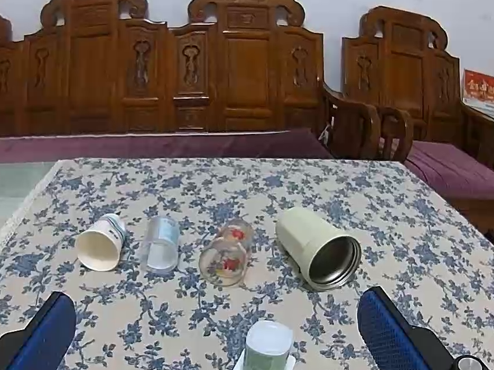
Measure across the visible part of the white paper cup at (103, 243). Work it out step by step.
True span ≈ 6.6 cm
Endpoints: (90, 227), (118, 261)
Apparent span = √((118 - 90)² + (261 - 227)²) = 44 px
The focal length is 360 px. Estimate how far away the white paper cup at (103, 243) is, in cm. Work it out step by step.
Depth = focal length × true span / apparent span = 360 × 6.6 / 44 = 54.0 cm
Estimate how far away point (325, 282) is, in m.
0.501
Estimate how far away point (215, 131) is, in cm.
156.9
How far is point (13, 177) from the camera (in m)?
0.828
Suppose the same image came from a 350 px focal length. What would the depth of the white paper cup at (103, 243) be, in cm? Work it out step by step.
Depth = focal length × true span / apparent span = 350 × 6.6 / 44 = 52.5 cm
